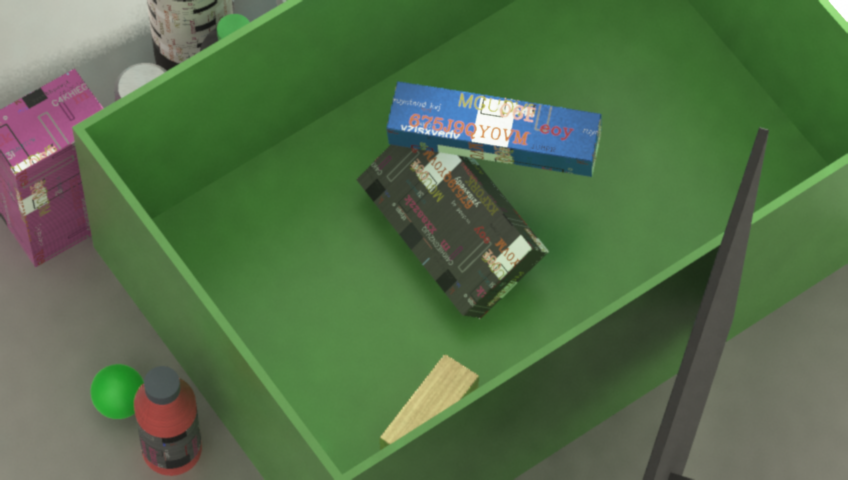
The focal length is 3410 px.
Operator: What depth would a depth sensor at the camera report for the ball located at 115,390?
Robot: 2.95 m
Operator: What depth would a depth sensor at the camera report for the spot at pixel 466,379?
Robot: 2.95 m
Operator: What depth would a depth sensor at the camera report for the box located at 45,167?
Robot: 2.92 m
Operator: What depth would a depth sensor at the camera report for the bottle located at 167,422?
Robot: 2.88 m
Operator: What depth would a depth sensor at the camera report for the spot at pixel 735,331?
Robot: 3.02 m
